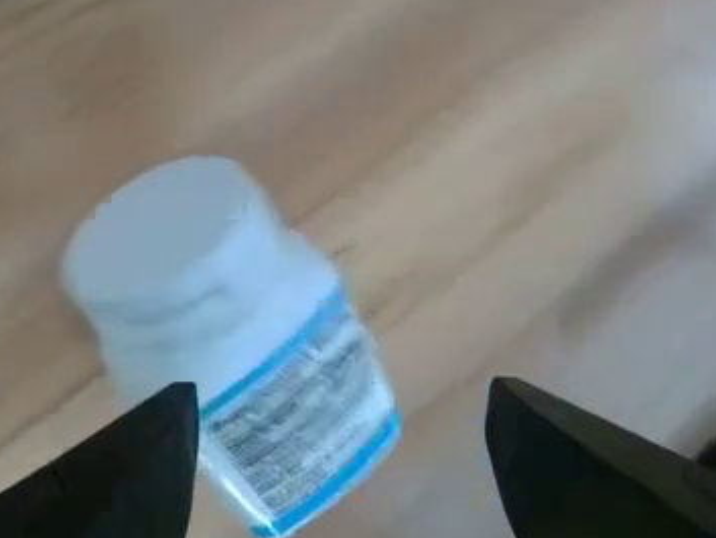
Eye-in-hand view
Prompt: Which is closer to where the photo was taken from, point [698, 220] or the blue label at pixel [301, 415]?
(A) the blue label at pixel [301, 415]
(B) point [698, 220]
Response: A

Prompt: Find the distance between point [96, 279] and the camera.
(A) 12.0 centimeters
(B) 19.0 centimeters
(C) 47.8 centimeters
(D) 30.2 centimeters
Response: A

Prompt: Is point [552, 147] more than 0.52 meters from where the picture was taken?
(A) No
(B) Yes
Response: A

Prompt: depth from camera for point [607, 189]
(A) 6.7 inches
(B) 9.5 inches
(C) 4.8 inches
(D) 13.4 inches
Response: B

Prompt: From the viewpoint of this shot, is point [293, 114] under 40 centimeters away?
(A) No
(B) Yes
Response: B

